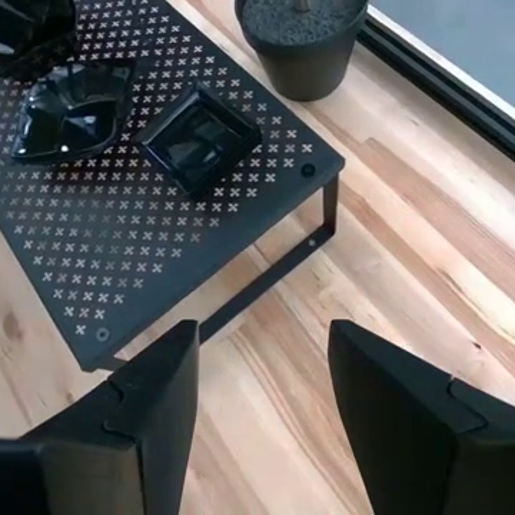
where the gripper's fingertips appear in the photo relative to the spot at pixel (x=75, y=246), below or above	below
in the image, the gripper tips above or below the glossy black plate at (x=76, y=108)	below
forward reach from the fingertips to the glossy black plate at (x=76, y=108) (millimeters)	250
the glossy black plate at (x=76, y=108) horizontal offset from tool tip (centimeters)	11.9 to the left
